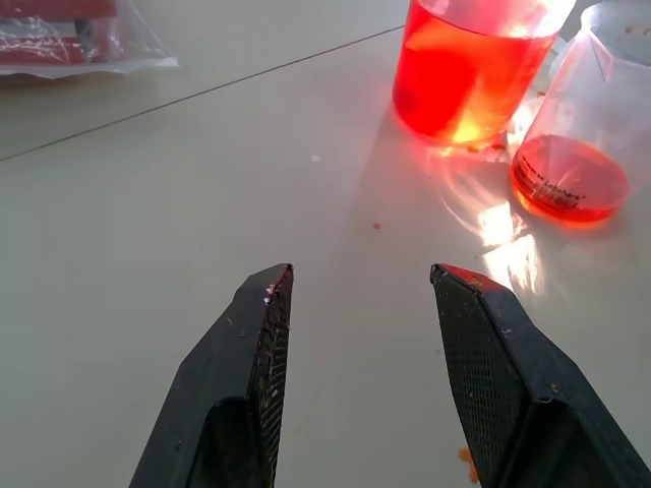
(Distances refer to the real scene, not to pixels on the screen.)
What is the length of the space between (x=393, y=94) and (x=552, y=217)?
0.437 feet

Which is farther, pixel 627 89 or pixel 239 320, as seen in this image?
pixel 627 89

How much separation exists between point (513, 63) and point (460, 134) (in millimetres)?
51

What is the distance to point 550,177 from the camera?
0.724 ft

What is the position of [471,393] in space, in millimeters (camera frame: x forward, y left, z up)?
(77, -28, -29)

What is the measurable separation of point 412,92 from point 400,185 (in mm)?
61

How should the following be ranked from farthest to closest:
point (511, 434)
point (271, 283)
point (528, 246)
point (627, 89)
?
1. point (528, 246)
2. point (627, 89)
3. point (271, 283)
4. point (511, 434)

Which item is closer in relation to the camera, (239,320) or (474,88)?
(239,320)

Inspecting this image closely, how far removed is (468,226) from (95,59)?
0.846ft

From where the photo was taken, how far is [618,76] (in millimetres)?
177

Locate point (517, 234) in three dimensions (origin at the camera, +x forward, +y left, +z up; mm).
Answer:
(233, -110, 6)

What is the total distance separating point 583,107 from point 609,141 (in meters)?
0.022

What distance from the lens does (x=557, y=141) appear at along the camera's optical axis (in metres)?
0.211

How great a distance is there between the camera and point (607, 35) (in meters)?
0.190

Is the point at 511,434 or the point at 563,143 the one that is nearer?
the point at 511,434

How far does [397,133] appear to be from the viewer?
0.280m

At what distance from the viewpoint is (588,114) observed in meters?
0.195

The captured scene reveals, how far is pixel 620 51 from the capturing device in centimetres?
17.9

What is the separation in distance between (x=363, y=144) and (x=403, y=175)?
0.036 meters

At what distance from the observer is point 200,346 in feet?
0.229

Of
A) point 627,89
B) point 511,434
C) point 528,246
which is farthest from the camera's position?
point 528,246

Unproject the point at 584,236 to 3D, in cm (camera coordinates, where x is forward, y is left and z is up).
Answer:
(23.6, -15.2, 0.5)

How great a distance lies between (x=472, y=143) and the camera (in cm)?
26.5
